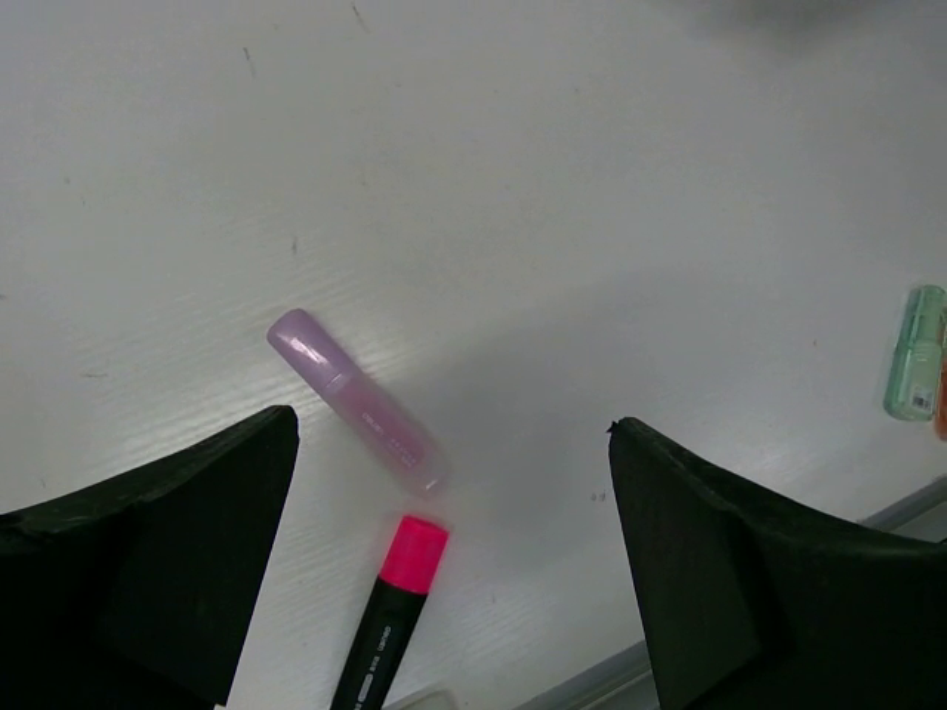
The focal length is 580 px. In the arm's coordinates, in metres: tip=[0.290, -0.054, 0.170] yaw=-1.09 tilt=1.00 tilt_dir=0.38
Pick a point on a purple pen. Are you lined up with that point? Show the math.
Purple pen: pixel (386, 428)
Spot straight below the gripper: (415, 424)
Offset right in the image ≈ -0.016 m
Offset up in the image ≈ -0.002 m
Image right, in the arm's axes = (cos(yaw), sin(yaw)) = (cos(-1.09), sin(-1.09)) = (0.462, -0.887)
Image up, in the arm's axes = (-sin(yaw), cos(yaw)) = (0.887, 0.462)
Move = offset right * image right + offset up * image up = -0.016 * (0.462, -0.887) + (-0.002) * (0.887, 0.462) = (-0.009, 0.013) m
Target = tip + move = (0.290, -0.054) + (-0.009, 0.013) = (0.281, -0.041) m
Distance to move = sqrt((-0.009)^2 + 0.013^2) = 0.016 m
Lined up (within 0.02 m)? 0.016 < 0.02, so yes
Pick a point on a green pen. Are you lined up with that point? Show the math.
Green pen: pixel (912, 380)
Spot straight below the gripper: (415, 424)
Offset right in the image ≈ 0.294 m
Offset up in the image ≈ 0.027 m
Image right, in the arm's axes = (cos(yaw), sin(yaw)) = (cos(-1.09), sin(-1.09)) = (0.462, -0.887)
Image up, in the arm's axes = (-sin(yaw), cos(yaw)) = (0.887, 0.462)
Move = offset right * image right + offset up * image up = 0.294 * (0.462, -0.887) + 0.027 * (0.887, 0.462) = (0.160, -0.248) m
Target = tip + move = (0.290, -0.054) + (0.160, -0.248) = (0.450, -0.302) m
Distance to move = sqrt(0.160^2 + (-0.248)^2) = 0.295 m
Lined up (within 0.02 m)? 0.295 >= 0.02, so no
